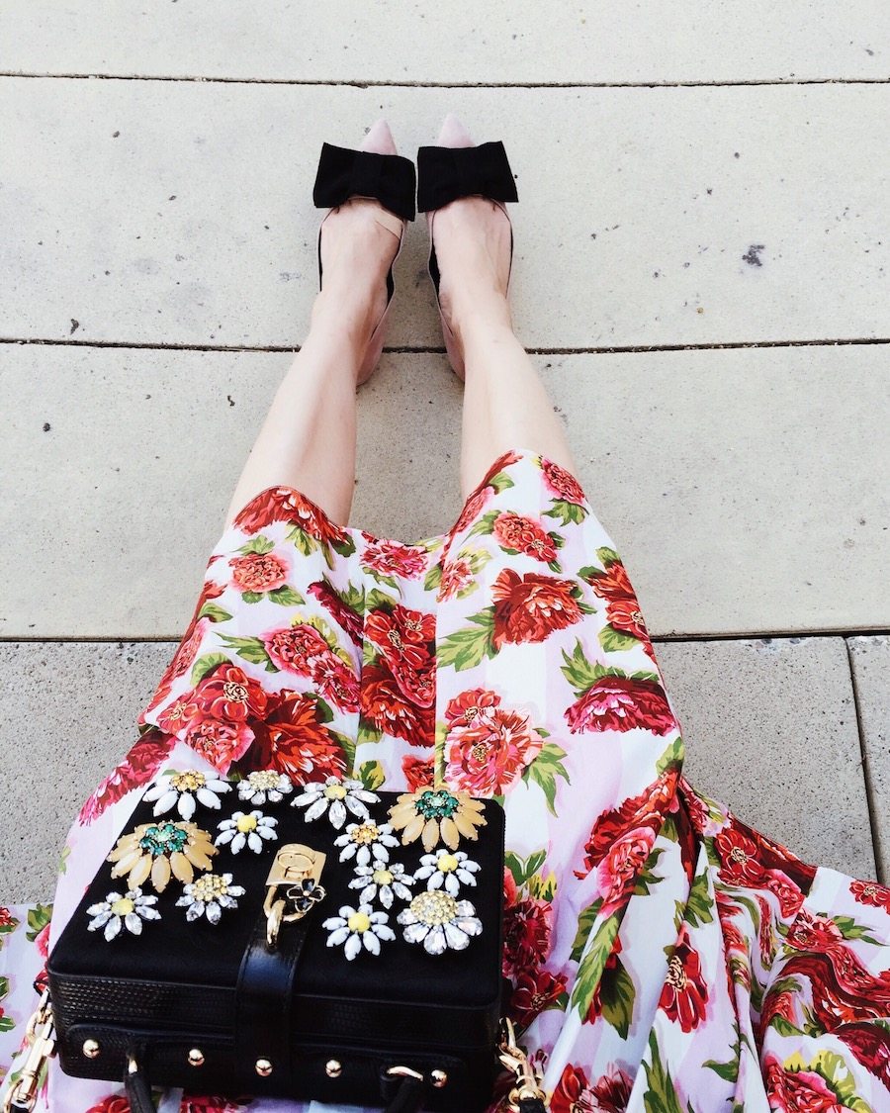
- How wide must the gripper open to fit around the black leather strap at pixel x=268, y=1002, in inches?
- 0.9 inches
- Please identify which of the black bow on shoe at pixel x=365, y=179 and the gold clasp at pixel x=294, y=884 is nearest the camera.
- The gold clasp
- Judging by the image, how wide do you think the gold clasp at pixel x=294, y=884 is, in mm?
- 28 millimeters
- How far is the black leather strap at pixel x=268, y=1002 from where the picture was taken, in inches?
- 22.6 inches
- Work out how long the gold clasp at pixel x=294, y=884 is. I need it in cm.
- 5.0 centimeters
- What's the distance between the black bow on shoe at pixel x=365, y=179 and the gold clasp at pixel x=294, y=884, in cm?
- 66.9 centimeters
